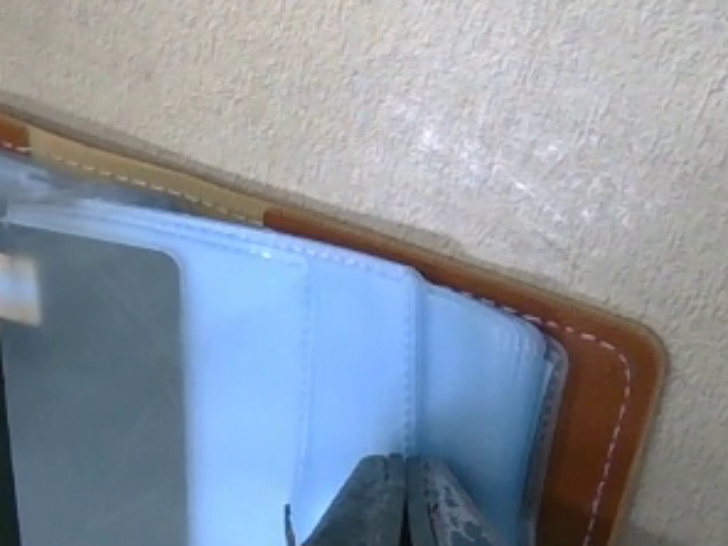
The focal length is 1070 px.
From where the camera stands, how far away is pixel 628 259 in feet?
0.42

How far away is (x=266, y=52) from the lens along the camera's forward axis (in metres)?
0.15

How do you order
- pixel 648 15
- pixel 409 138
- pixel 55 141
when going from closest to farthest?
pixel 648 15
pixel 409 138
pixel 55 141

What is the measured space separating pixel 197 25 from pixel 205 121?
0.01m

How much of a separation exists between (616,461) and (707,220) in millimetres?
35

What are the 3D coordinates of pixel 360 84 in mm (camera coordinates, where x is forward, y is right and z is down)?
(141, 0, -24)

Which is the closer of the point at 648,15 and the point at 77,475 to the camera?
the point at 648,15

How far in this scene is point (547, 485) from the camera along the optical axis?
14.3cm

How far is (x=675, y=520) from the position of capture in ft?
0.45

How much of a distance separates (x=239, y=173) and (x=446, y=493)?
0.06 m

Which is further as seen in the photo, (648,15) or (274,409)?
(274,409)

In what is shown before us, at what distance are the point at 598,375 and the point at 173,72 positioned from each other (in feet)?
0.24

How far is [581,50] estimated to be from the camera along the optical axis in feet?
0.41

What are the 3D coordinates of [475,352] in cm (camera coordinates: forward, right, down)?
(13.9, 1.5, 1.1)

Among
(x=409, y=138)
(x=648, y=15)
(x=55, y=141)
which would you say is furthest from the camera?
(x=55, y=141)

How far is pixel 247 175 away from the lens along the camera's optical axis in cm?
15.5

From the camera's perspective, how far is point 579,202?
13.0cm

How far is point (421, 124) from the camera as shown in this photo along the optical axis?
138 mm

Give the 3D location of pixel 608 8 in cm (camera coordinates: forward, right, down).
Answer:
(12.1, 2.8, -3.0)

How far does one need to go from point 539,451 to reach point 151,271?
0.06 metres

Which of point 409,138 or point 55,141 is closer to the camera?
point 409,138

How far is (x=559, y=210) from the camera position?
13.2 centimetres

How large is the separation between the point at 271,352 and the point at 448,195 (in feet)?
0.12
